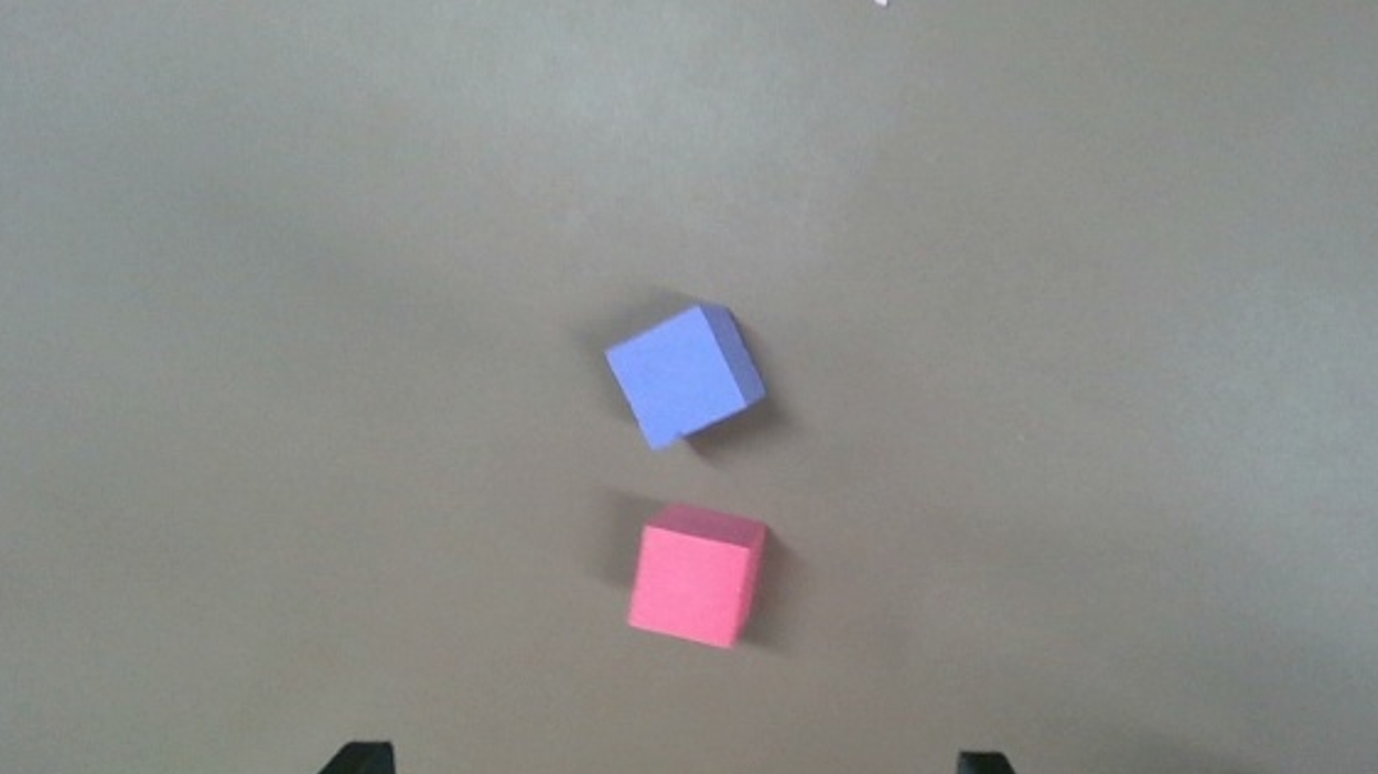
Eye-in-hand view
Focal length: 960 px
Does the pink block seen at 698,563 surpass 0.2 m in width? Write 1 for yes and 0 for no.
0
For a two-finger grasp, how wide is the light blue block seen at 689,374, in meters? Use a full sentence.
To fit around the light blue block seen at 689,374, the fingers should spread 0.070 m.
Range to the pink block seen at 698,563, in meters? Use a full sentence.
The pink block seen at 698,563 sits 0.522 m from the camera.
